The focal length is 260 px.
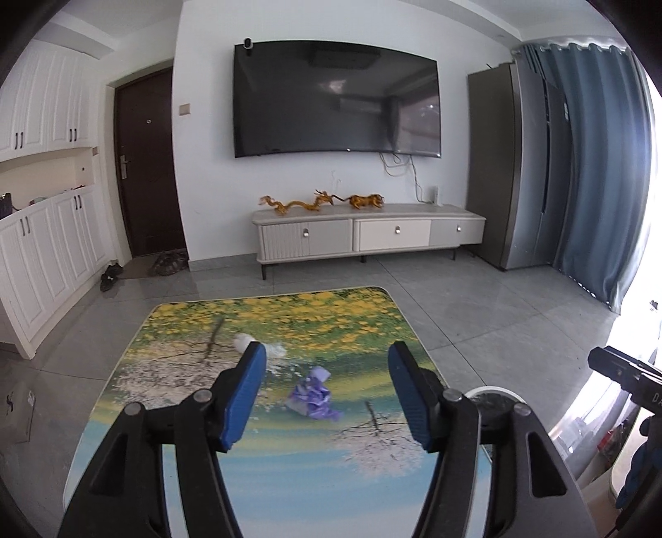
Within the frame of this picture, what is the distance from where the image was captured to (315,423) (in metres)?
0.302

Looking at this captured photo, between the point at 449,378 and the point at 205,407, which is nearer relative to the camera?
the point at 205,407

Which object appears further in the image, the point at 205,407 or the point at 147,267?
the point at 147,267

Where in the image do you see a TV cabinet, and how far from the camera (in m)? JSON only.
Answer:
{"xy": [368, 233], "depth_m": 1.694}

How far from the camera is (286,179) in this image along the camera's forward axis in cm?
169.2

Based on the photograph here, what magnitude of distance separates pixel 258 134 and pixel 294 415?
168.3 centimetres

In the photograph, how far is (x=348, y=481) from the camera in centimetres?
22.4

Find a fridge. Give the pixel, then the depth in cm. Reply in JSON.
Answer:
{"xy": [521, 165], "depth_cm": 131.7}

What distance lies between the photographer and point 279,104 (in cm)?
139.3

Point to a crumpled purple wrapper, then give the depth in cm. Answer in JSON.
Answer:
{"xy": [313, 396], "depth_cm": 30.8}

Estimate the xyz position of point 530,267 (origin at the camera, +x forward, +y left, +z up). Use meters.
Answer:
(1.807, -1.888, 0.104)

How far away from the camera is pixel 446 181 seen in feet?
6.383

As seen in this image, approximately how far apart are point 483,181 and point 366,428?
2222 millimetres

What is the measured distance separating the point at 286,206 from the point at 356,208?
1.604 ft

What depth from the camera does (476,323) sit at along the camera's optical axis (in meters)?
1.191

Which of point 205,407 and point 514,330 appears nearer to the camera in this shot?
point 205,407

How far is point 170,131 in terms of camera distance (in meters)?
1.801

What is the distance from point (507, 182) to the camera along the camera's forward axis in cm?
150.9

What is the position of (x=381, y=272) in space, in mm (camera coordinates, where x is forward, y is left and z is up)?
(1774, -383, 47)

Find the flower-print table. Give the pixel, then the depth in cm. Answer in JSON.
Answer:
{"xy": [331, 314], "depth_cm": 53.2}

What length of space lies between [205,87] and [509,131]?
227.7 centimetres

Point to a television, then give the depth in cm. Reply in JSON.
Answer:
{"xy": [335, 99], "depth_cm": 144.5}
